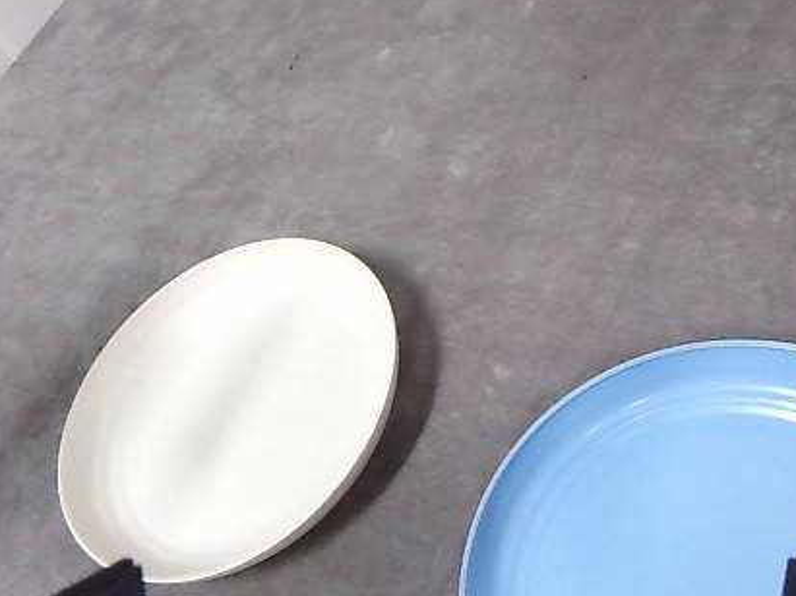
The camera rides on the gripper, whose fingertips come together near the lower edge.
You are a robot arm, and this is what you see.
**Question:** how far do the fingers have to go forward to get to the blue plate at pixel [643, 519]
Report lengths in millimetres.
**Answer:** ~206 mm.

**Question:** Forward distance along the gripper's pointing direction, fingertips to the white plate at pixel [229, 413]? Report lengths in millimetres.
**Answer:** ~321 mm.

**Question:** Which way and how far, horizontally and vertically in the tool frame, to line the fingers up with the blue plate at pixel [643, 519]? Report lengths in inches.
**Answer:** Right 2.9 in, down 4.4 in.

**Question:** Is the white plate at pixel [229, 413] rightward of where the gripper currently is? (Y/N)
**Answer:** N.

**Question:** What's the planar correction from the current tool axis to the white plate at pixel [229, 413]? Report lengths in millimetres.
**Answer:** Left 124 mm, down 114 mm.

